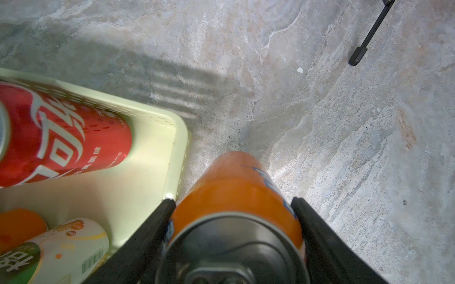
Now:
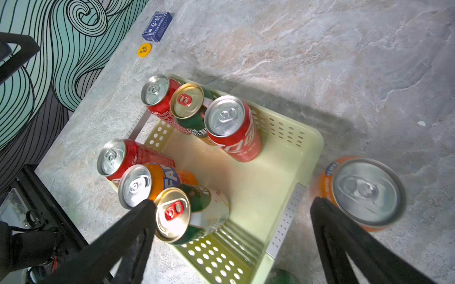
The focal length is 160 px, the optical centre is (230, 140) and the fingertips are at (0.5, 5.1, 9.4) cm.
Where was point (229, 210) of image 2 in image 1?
[108, 238]
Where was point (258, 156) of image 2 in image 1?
[131, 149]
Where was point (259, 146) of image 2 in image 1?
[127, 137]
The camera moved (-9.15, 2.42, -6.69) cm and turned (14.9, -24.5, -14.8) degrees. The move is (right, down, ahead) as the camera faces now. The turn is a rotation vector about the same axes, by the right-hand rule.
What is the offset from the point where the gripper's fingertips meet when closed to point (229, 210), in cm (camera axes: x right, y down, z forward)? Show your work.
In image 1: (108, 238)
Lens distortion: small
With the camera's turn undone = (108, 238) rotated by (-14.9, 24.5, 14.8) degrees = (160, 246)
Shift in x = 160 − 229 = -69 px
Pixels from centre = 160 − 230 = -70 px
Depth = (focal length × move right − pixels from centre × move ahead) / shift = (160 × (-9.15) − (-70) × (-6.69)) / (-69) = (-1464 − 468.3) / (-69) = -1932.3 / (-69) = 28.0 cm
Right of the camera ≈ -0.2 cm
Down from the camera ≈ 11.5 cm
From the fingertips = (right, down, depth) − fingertips = (-0.2, 11.5, 28.0) − (0.5, 5.1, 9.4) = (-0.7, 6.4, 18.6) cm
Would closing now pinch that exact spot? no
